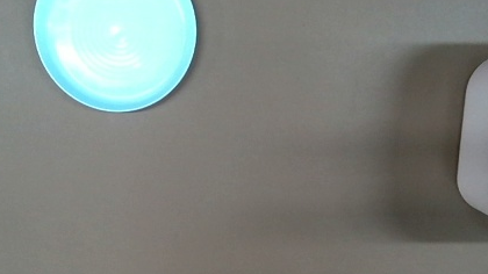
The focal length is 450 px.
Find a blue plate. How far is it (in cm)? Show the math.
Position in the image: (114, 19)
Opposite edges: (34, 27), (195, 27)
Size in pixels = 195 - 34 = 161 px
Actual size ≈ 18.4 cm
Depth = focal length · actual size / size in pixels = 450 · 18.4 / 161 = 51.4 cm
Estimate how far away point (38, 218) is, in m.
0.57
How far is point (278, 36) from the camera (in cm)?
54.2
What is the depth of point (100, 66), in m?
0.53
